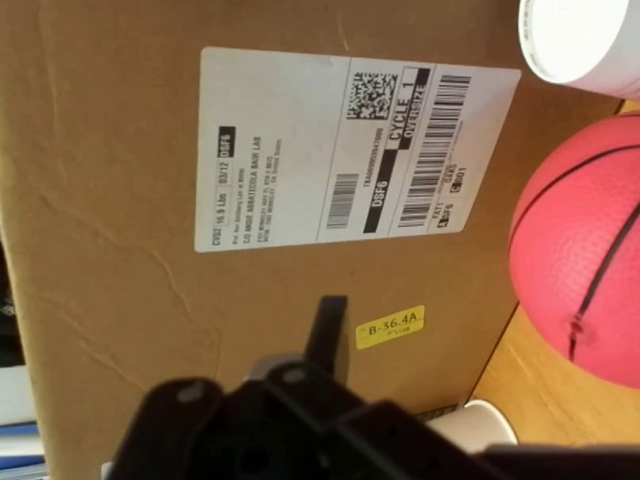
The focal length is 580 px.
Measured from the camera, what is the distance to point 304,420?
103 mm

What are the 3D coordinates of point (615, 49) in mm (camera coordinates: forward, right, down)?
(197, 106, -68)

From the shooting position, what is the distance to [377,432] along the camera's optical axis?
9.1 centimetres

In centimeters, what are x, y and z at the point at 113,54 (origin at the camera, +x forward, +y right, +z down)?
(22.3, -7.4, -6.7)

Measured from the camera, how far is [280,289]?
32.5 cm

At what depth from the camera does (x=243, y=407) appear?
11.6 centimetres

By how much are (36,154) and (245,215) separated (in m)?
0.088

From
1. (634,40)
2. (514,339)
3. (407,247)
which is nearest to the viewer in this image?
(634,40)

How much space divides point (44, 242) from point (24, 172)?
35mm

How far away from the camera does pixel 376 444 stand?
0.088 metres

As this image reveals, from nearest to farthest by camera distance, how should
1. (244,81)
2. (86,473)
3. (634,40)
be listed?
(634,40), (244,81), (86,473)

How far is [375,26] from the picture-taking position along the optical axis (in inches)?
9.57

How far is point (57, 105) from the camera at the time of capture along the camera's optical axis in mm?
229

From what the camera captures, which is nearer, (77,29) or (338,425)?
(338,425)

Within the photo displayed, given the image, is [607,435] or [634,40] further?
[607,435]

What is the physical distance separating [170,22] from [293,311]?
0.174m

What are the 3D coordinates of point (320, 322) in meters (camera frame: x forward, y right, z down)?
(0.140, 0.000, 0.020)

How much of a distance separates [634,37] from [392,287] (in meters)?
0.201

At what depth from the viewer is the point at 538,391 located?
0.403 metres

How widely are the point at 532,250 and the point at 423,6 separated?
113mm

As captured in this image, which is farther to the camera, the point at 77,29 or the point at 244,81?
the point at 244,81

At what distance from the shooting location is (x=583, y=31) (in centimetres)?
20.9

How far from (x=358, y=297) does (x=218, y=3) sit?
0.613ft
